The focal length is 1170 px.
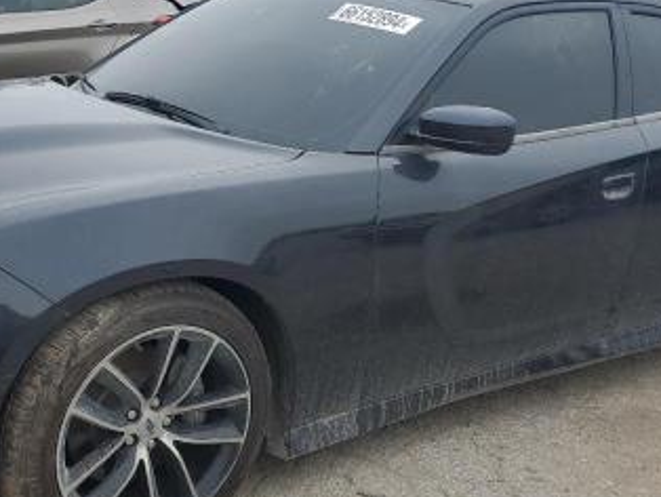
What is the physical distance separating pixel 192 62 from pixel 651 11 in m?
1.71

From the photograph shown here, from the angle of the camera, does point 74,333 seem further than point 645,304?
No

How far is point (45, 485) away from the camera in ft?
9.23

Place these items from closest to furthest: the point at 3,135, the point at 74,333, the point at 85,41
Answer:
the point at 74,333 < the point at 3,135 < the point at 85,41

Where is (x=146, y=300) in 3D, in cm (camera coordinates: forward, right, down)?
(290, -46, 13)

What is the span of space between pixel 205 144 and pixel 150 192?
1.43ft

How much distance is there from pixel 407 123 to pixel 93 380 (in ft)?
4.09

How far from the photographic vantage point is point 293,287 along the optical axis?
3158mm

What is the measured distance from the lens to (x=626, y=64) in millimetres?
4176

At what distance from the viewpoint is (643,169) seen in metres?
4.05

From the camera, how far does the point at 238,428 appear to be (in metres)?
3.17

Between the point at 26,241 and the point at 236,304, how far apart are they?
66 cm

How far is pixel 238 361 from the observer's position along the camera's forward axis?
122 inches

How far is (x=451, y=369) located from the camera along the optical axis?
12.0ft

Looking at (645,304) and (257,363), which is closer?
(257,363)

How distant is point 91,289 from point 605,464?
1960mm

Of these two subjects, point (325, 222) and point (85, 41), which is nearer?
point (325, 222)

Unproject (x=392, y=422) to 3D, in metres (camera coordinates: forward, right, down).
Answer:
(3.55, 0.19, 0.53)

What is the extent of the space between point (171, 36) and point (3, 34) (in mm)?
3546

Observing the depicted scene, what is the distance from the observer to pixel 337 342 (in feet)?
10.9

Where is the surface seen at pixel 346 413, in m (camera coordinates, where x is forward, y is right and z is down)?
(3.44, 0.05, 0.49)

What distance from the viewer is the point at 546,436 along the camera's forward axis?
4.05m

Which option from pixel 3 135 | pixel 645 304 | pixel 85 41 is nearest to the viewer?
pixel 3 135
